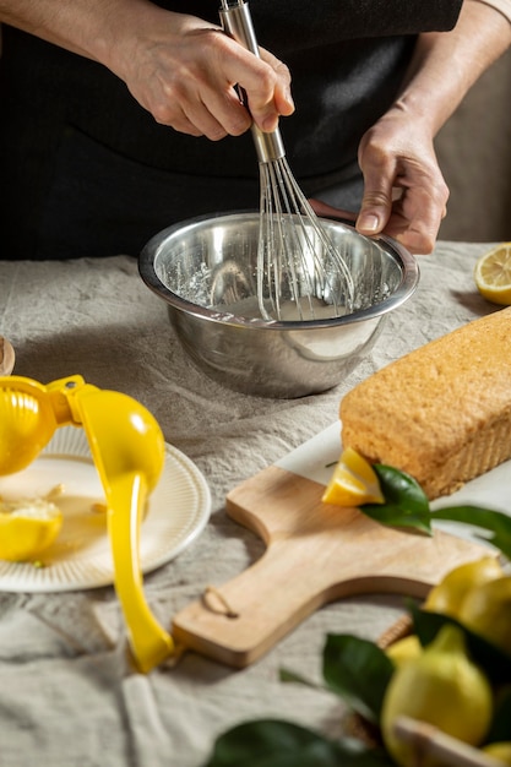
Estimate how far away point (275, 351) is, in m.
1.070
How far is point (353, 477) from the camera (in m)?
0.872
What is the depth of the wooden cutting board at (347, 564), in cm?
79.6
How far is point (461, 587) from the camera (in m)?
0.646
